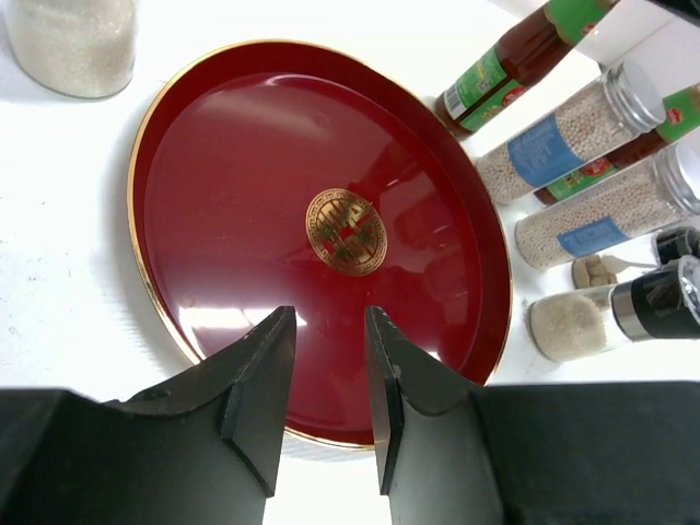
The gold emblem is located 18 cm from the end effector's fingertips.
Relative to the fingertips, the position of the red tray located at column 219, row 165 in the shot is higher.
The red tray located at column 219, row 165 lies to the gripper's left.
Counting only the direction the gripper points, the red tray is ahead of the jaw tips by 15 cm.
